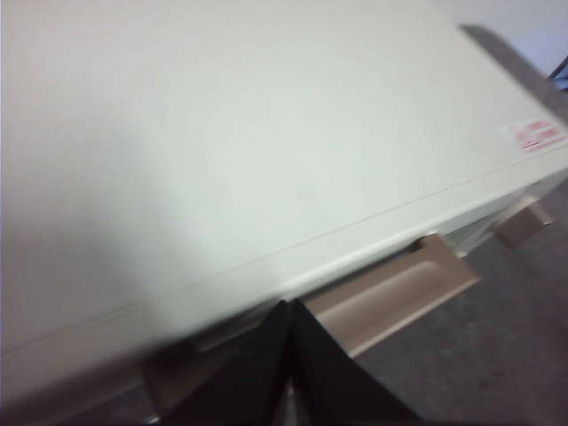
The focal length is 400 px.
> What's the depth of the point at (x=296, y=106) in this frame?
19.5 centimeters
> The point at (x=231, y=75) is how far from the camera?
19.6 centimeters
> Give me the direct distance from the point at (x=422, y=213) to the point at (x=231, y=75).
11.1 centimeters
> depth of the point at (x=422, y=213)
17.5 centimeters
